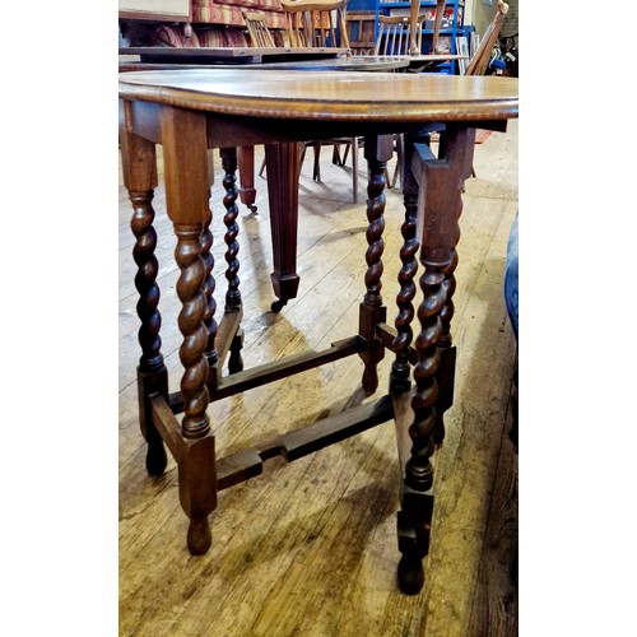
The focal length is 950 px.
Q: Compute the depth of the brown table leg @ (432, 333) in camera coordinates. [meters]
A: 1.486 meters.
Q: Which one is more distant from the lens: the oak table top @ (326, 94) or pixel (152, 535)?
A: Pixel (152, 535).
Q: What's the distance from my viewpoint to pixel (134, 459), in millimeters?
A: 1908 millimeters.
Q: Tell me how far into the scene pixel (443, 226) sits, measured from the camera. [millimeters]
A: 1439 millimeters.
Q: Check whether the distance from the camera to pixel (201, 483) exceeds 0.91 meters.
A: Yes.
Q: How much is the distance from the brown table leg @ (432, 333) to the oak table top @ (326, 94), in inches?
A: 15.7 inches.
